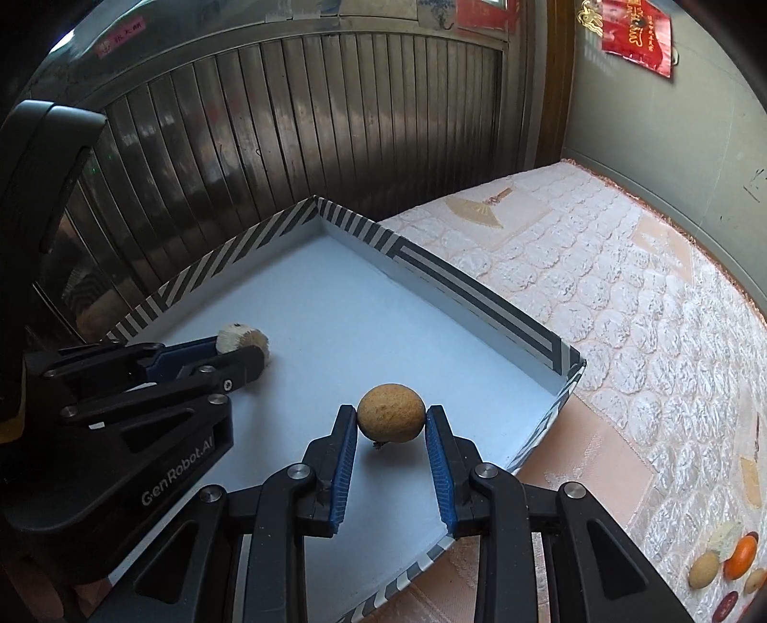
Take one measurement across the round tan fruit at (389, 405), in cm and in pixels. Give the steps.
Real size ≈ 2.5 cm
Opposite edges: (384, 383), (398, 443)
Apparent size = √((398 − 384)² + (443 − 383)²) = 62 px
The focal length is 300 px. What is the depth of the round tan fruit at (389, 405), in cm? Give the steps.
Distance from the camera = focal length × real size / apparent size = 300 × 2.5 / 62 = 12.1 cm
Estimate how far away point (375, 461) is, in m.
0.129
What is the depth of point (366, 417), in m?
0.115
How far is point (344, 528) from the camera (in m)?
0.110
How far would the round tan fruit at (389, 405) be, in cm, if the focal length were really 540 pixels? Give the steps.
Distance from the camera = focal length × real size / apparent size = 540 × 2.5 / 62 = 21.8 cm
